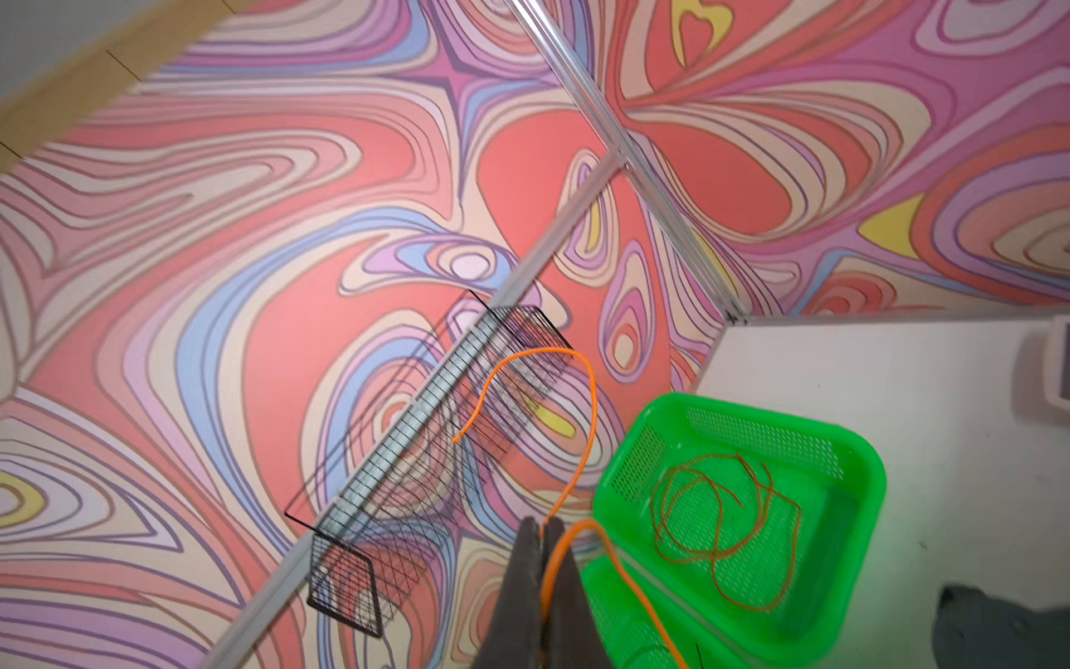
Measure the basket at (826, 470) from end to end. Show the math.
Actual size ≈ 37.1 cm
Edges: (603, 478), (861, 564)
Size in the image = √((861 − 603)² + (564 − 478)²) = 272 px
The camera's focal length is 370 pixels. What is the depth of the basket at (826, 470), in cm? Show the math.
Depth = focal length × actual size / size in the image = 370 × 37.1 / 272 = 50.5 cm
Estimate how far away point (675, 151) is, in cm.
68.7
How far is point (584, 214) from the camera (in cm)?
72.8
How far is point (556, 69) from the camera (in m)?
0.685
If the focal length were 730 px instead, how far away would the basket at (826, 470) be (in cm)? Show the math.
Depth = focal length × actual size / size in the image = 730 × 37.1 / 272 = 99.6 cm
